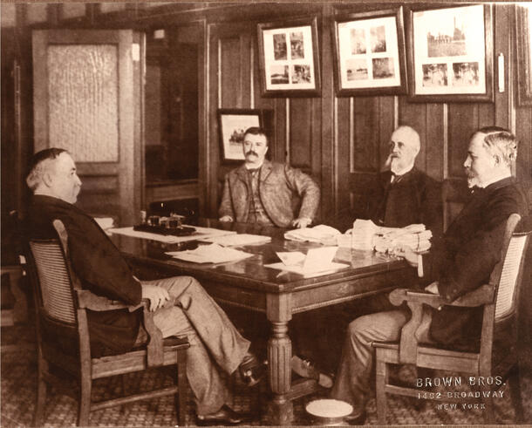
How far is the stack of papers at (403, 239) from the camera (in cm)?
331.1
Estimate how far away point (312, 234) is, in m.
3.564
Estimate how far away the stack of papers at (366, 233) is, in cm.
335.9
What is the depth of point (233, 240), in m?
3.570
